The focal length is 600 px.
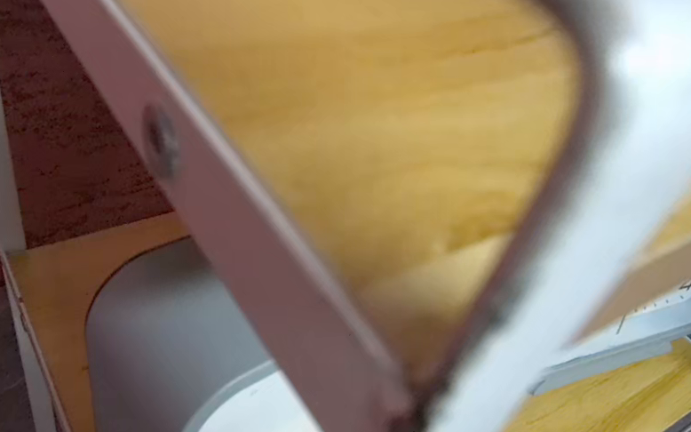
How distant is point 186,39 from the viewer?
0.076 m

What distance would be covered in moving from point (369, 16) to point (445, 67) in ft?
0.047

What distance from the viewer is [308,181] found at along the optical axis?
6.1cm

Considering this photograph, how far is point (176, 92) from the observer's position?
2.65 inches

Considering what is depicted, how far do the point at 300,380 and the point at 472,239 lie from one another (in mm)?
21

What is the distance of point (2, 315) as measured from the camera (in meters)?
0.406

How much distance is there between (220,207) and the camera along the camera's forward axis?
0.062 meters

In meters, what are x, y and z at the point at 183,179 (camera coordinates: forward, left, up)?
(0.068, 0.019, 0.004)

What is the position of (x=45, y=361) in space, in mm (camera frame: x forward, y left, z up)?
(222, 121, -55)

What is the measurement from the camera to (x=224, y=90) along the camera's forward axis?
0.227 feet

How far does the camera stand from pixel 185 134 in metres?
0.066

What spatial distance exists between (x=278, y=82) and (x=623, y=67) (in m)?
0.044

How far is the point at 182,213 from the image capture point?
6.8 cm

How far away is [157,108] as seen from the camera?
7.0 centimetres

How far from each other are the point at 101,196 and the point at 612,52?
1.594ft

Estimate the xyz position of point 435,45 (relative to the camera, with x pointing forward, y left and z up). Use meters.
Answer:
(0.091, -0.012, 0.022)
